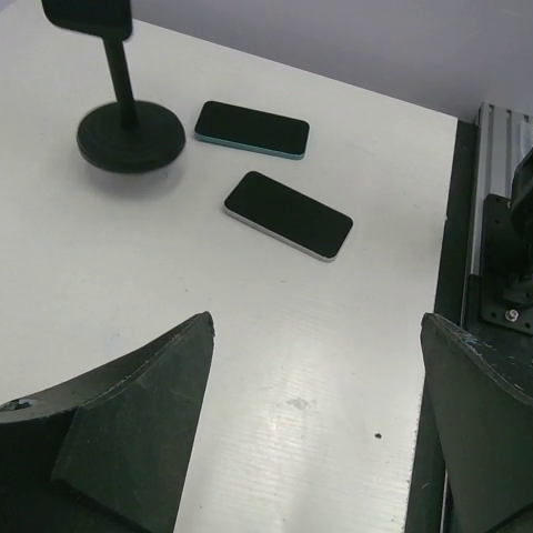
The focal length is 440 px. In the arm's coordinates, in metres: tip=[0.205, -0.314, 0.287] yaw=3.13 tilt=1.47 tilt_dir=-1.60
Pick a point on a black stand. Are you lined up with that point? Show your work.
Black stand: at (130, 136)
Going straight down, the gripper lands at: (266, 466)
Gap right in the image ≈ -0.173 m
Gap up in the image ≈ 0.314 m
Image right, in the arm's axes = (cos(yaw), sin(yaw)) = (cos(3.13), sin(3.13)) = (-1.000, 0.012)
Image up, in the arm's axes = (-sin(yaw), cos(yaw)) = (-0.012, -1.000)
Move = gap right × image right + gap up × image up = -0.173 × (-1.000, 0.012) + 0.314 × (-0.012, -1.000) = (0.169, -0.316) m
Goal = tip + move = (0.205, -0.314) + (0.169, -0.316) = (0.374, -0.630) m
Length of the move = √(0.169² + (-0.316)²) = 0.358 m
Lined up (within 0.02 m)? 0.358 ≥ 0.02, so no
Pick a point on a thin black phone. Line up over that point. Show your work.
Thin black phone: at (260, 202)
Going straight down, the gripper lands at: (266, 466)
Gap right in the image ≈ -0.027 m
Gap up in the image ≈ 0.285 m
Image right, in the arm's axes = (cos(yaw), sin(yaw)) = (cos(3.13), sin(3.13)) = (-1.000, 0.012)
Image up, in the arm's axes = (-sin(yaw), cos(yaw)) = (-0.012, -1.000)
Move = gap right × image right + gap up × image up = -0.027 × (-1.000, 0.012) + 0.285 × (-0.012, -1.000) = (0.024, -0.285) m
Goal = tip + move = (0.205, -0.314) + (0.024, -0.285) = (0.229, -0.599) m
Length of the move = √(0.024² + (-0.285)²) = 0.286 m
Lined up before moving (within 0.02 m)? 0.286 ≥ 0.02, so no
